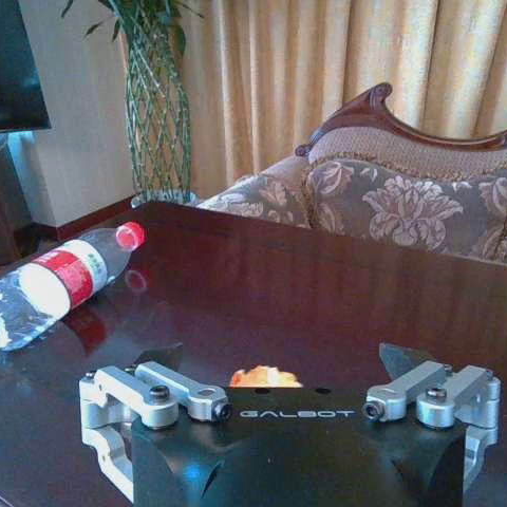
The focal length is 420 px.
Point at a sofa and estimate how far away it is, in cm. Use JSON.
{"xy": [436, 200], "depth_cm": 137.3}
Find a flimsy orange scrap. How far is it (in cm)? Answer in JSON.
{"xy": [263, 377], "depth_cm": 30.5}
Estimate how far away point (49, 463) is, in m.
0.278
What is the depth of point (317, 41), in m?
2.111
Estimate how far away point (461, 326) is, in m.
0.382
